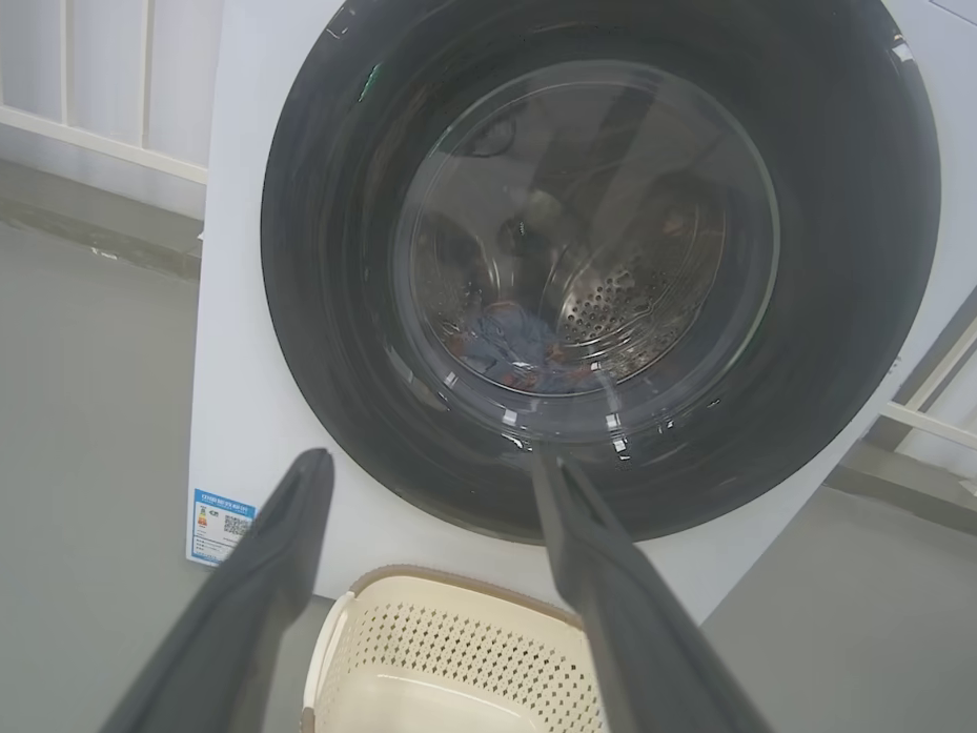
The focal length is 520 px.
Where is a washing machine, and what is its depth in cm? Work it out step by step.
Position in the image: (608, 227)
Opposite edges: (202, 269), (950, 317)
Size in pixels = sqrt((950 - 202)^2 + (317 - 269)^2) = 750 px
Actual size ≈ 60.5 cm
Distance from the camera = focal length * actual size / size in pixels = 520 * 60.5 / 750 = 41.9 cm
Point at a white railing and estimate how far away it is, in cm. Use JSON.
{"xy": [28, 122], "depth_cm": 114.7}
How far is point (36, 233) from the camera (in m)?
1.28
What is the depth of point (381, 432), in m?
0.45
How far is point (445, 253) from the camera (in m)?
0.42
